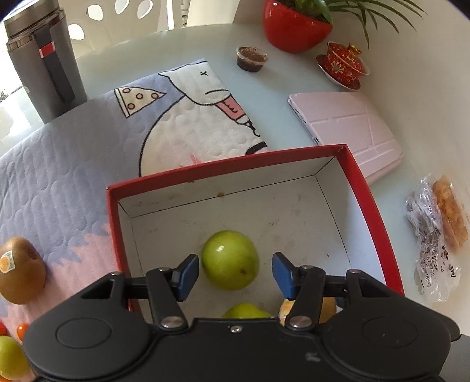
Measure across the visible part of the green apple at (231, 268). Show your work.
Actual span ≈ 4.9 cm
Edges: (225, 230), (235, 290)
Span in pixels = √((235 − 225)² + (290 − 230)²) = 61 px
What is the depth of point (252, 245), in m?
0.168
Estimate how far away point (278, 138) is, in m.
0.288
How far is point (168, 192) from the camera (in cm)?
16.8
